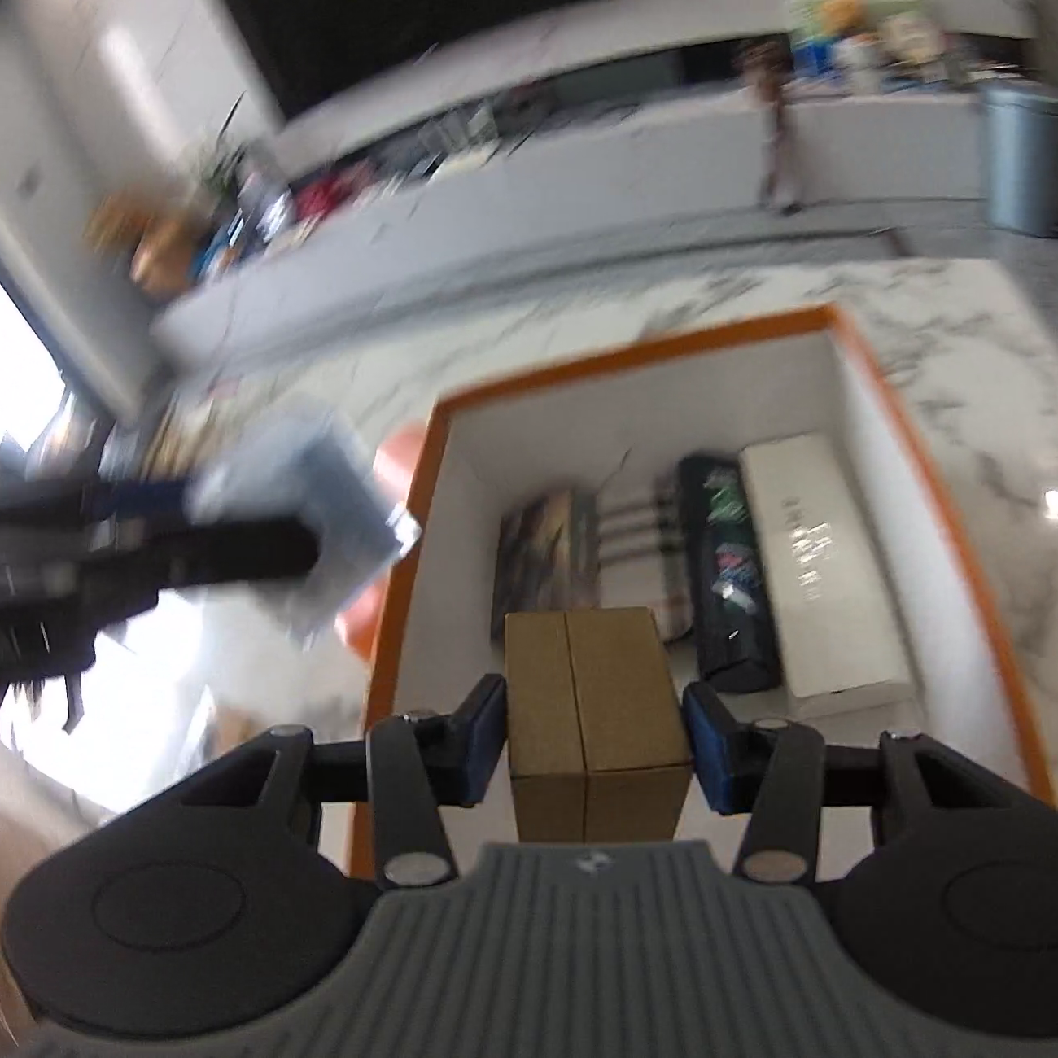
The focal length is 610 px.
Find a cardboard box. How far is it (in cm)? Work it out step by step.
Pixel: (596, 732)
Edges: (509, 730), (681, 722)
Span in pixels = sqrt((681 - 509)**2 + (730 - 722)**2) = 172 px
Real span ~ 3.5 cm
Depth = focal length * real span / span in pixels = 610 * 3.5 / 172 = 12.4 cm
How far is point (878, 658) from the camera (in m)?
0.247
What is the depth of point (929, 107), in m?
1.111
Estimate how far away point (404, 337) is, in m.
0.643
